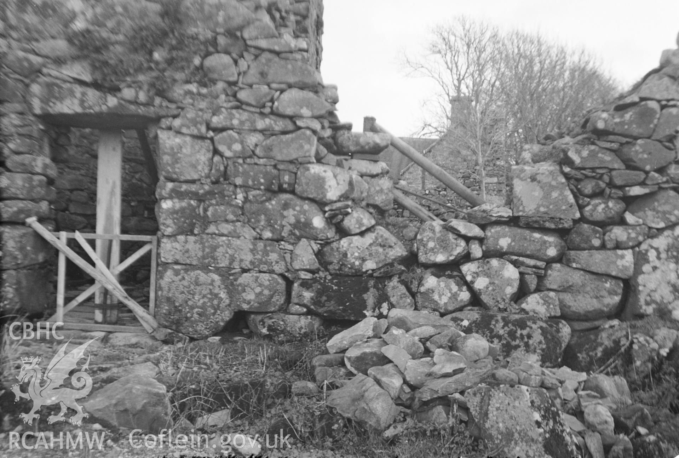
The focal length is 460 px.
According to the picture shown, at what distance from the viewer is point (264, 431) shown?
314 centimetres

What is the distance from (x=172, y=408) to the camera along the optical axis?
326 centimetres

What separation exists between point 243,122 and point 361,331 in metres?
2.18

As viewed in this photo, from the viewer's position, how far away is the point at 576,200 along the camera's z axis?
14.4ft

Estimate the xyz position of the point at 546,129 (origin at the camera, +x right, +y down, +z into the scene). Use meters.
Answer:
(2.80, -1.35, 6.28)

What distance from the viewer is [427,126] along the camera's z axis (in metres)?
8.60

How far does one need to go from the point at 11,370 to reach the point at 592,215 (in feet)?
16.5

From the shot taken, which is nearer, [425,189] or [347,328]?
[347,328]

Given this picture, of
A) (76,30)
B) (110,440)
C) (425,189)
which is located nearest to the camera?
(110,440)

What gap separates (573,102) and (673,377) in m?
3.58

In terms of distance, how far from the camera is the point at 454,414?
301 cm

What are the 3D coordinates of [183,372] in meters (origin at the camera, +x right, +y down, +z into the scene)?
(-1.23, 1.14, 3.67)

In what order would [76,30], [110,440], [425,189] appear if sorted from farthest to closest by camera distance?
[425,189], [76,30], [110,440]

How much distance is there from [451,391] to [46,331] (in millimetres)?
3542

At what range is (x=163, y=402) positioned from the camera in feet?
10.3

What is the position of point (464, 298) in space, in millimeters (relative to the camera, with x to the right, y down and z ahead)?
(1166, 654, 4336)

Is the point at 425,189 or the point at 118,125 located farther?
the point at 425,189

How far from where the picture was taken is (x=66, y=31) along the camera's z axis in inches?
161

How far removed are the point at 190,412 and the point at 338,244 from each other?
190cm

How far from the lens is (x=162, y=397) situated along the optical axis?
10.4 feet

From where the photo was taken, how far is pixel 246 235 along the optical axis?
14.2 ft

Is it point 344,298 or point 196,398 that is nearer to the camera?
point 196,398

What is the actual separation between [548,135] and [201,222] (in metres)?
3.67
